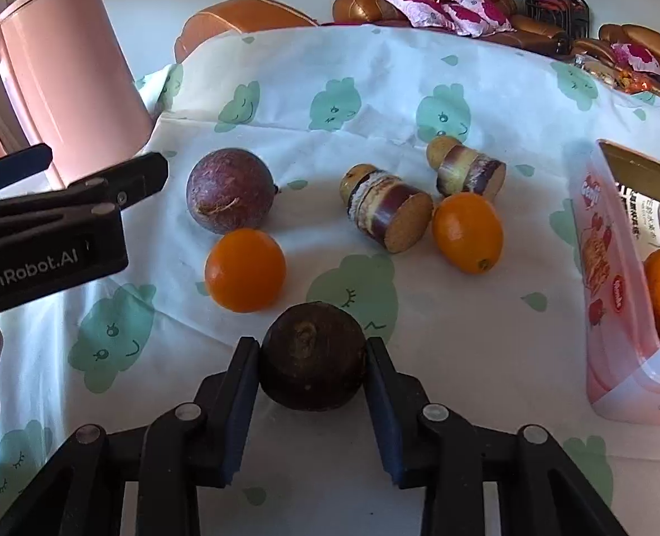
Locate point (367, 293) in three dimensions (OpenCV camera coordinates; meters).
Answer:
(0.017, 0.012, 0.157)

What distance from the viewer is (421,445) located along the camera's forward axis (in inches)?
2.78

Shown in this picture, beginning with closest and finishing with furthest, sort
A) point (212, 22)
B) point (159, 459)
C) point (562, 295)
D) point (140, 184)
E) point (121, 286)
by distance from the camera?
point (159, 459) < point (140, 184) < point (562, 295) < point (121, 286) < point (212, 22)

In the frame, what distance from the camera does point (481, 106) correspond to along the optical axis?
0.743 feet

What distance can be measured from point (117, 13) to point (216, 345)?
90.83 inches

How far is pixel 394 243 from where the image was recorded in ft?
0.54

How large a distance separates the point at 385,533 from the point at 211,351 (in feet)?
0.35

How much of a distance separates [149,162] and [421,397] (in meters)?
0.13

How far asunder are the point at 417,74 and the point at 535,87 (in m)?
0.10

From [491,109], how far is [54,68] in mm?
379

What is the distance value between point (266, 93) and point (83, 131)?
0.606 ft

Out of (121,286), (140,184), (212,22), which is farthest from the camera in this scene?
(212,22)

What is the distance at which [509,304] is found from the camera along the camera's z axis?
14.4 centimetres

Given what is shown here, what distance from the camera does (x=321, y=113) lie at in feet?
0.89

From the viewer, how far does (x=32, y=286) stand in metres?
0.07

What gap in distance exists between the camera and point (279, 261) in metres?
0.15

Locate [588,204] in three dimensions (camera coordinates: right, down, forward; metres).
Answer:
(0.148, -0.034, 0.151)

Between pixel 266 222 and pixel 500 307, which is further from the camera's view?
pixel 266 222

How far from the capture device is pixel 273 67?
0.28 m

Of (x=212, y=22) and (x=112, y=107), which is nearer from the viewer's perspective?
(x=112, y=107)

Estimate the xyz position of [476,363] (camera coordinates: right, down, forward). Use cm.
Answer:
(6.0, 3.9, 12.8)

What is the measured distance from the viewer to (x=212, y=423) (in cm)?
7.4
